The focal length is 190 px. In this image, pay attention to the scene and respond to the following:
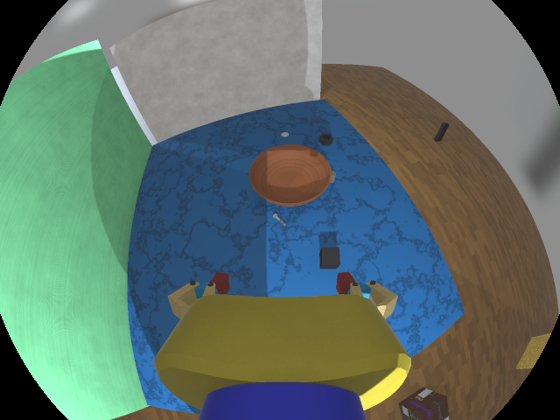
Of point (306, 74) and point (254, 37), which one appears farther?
point (306, 74)

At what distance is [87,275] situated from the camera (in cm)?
23.0

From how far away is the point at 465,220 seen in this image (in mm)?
1257

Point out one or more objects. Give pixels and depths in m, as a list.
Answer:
- bowl (290, 175): 0.484 m
- cube (329, 258): 0.331 m
- bolt (277, 218): 0.414 m
- nut (325, 142): 0.534 m

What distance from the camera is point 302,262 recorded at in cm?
36.5

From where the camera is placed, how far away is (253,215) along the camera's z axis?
17.01 inches

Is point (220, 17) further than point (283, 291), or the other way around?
point (220, 17)

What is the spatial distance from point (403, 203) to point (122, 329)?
2.603ft

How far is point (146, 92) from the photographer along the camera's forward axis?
20.20 inches

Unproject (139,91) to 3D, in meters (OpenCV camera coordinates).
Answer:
(-0.575, -0.486, 0.494)

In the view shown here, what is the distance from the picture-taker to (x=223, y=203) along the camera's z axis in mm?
458

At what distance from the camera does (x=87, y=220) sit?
10.65 inches

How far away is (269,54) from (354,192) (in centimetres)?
63.3

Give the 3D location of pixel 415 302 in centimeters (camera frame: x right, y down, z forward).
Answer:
(28.9, 19.8, 28.9)

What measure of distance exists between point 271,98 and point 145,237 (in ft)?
2.446

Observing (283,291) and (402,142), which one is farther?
(402,142)

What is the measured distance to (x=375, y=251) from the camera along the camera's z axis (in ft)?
1.186

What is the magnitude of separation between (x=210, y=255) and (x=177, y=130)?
0.666 metres
